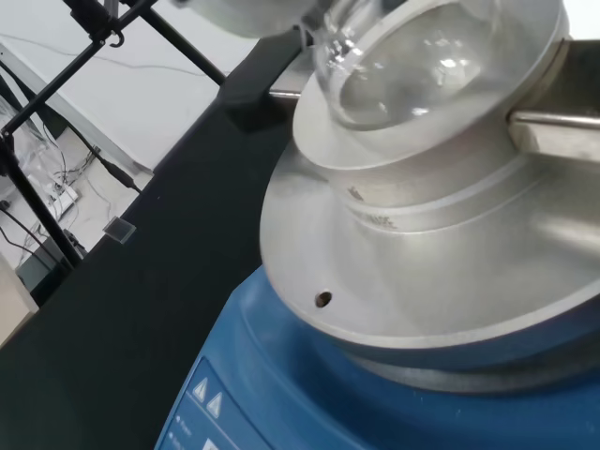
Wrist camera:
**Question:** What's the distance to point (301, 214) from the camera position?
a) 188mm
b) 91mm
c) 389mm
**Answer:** a)

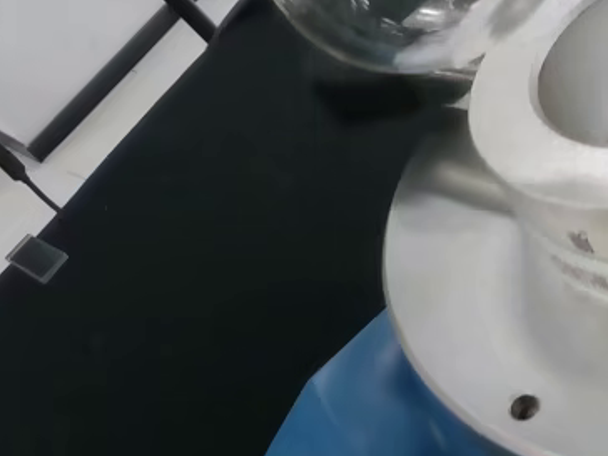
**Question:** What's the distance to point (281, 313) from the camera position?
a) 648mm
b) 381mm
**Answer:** b)

